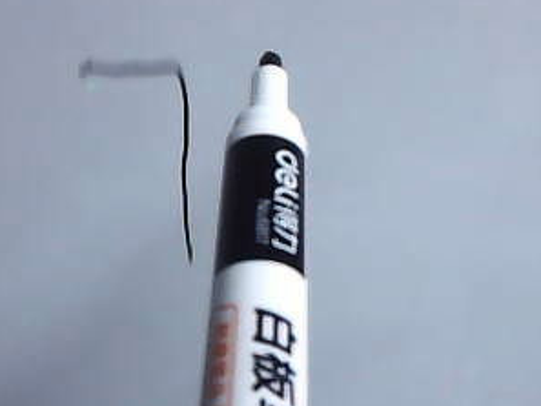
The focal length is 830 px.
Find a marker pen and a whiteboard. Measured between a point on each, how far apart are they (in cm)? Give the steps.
Marker pen: at (250, 354), depth ≈ 11.0 cm
Whiteboard: at (514, 152), depth ≈ 40.8 cm
Offset in the image plane ≈ 11.6 cm
Depth offset = 40.8 - 11.0 = 29.8 cm
Straight-line distance = √(offset in the image plane² + depth offset²) = √(11.6² + 29.8²) = 32.0 cm
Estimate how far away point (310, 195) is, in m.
0.443
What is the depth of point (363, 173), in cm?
43.2
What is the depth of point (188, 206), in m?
0.465
